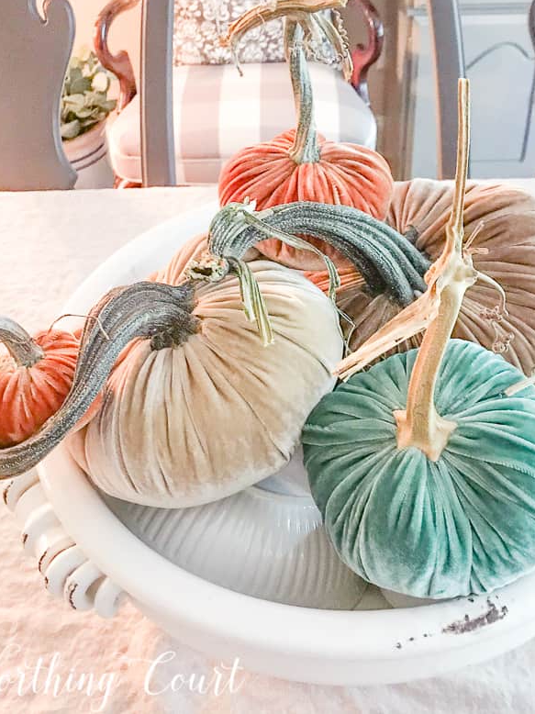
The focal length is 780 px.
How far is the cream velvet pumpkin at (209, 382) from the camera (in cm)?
25.9
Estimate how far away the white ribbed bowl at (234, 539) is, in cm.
28.3
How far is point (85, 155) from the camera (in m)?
1.438
